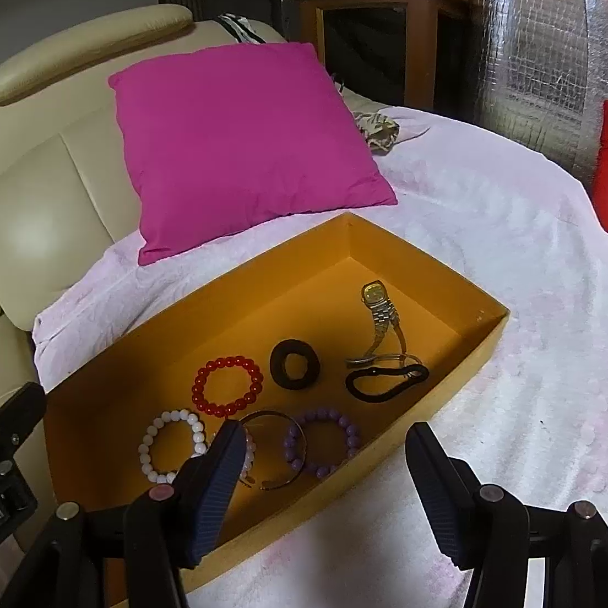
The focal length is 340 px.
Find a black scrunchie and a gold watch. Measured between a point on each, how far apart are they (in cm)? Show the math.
Black scrunchie: at (296, 364), depth: about 28.7 cm
Gold watch: at (379, 313), depth: about 31.5 cm
Difference in the image plane: about 8.8 cm
Depth difference = 31.5 - 28.7 = 2.8 cm
Straight-line distance = sqrt(difference in the image plane^2 + depth difference^2) = sqrt(8.8^2 + 2.8^2) = 9.2 cm
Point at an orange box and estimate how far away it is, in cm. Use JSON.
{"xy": [477, 354], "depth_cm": 22.7}
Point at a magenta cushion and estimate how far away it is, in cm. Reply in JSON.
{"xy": [240, 137], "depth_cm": 39.3}
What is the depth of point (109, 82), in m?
0.377
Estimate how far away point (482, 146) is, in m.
0.513
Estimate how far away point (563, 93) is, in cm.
55.2
